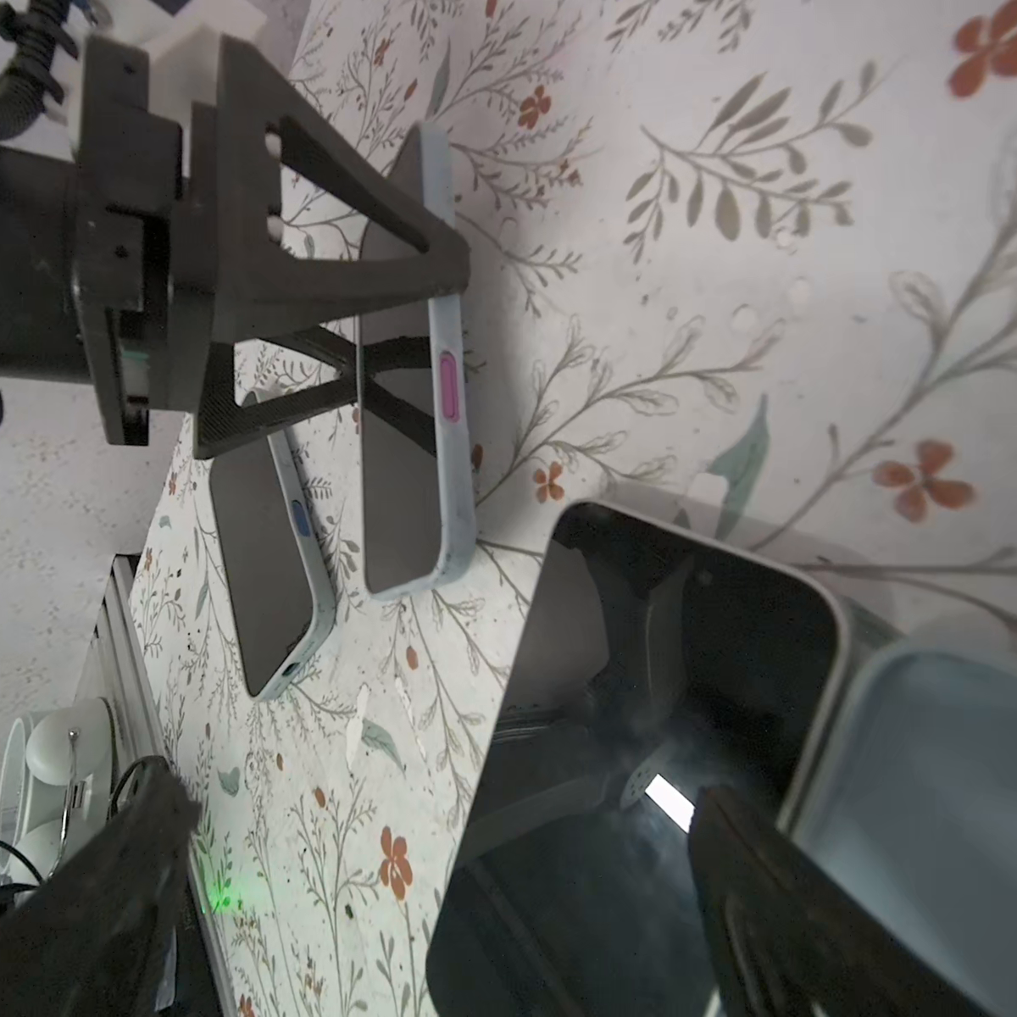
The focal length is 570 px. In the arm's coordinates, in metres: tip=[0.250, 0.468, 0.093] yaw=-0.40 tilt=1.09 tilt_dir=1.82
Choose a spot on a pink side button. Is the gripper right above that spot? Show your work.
Pink side button: at (445, 365)
Spot straight below the gripper: (631, 781)
Error right in the image: about -0.036 m
Error up in the image: about 0.109 m
Image right, in the arm's axes = (cos(yaw), sin(yaw)) = (cos(-0.40), sin(-0.40)) = (0.921, -0.389)
Image up, in the arm's axes = (-sin(yaw), cos(yaw)) = (0.389, 0.921)
Move = error right * image right + error up * image up = -0.036 * (0.921, -0.389) + 0.109 * (0.389, 0.921) = (0.009, 0.114) m
New position = tip + move = (0.250, 0.468) + (0.009, 0.114) = (0.259, 0.582) m
Length of the move = sqrt(0.009^2 + 0.114^2) = 0.114 m
Lined up (within 0.02 m)? 0.114 >= 0.02, so no
